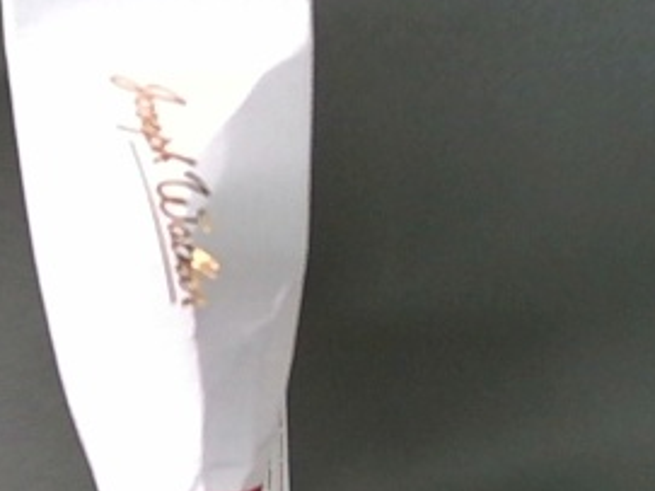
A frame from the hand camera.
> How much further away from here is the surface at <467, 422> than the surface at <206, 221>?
Depth difference is 3.9in.
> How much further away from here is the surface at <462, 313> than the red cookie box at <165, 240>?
Depth difference is 4.0in.
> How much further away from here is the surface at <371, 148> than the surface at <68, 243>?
Depth difference is 3.9in.
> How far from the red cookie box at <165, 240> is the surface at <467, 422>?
About 4.8in, straight-line.
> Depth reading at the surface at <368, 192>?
8.8in from the camera.
